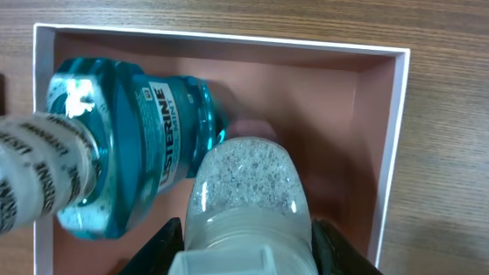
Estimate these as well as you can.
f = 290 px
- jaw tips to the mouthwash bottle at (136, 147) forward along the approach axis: 2.6cm
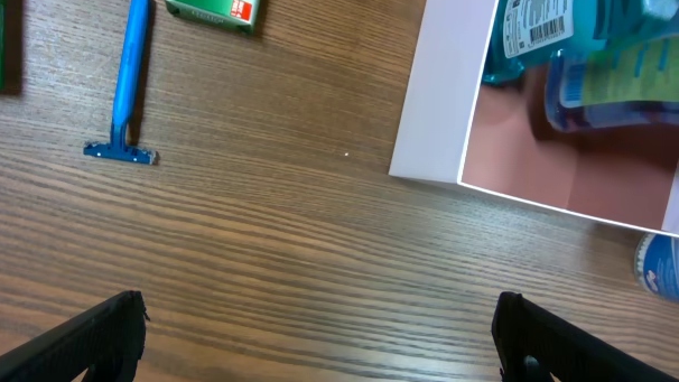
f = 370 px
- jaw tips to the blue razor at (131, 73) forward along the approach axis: 17.1cm
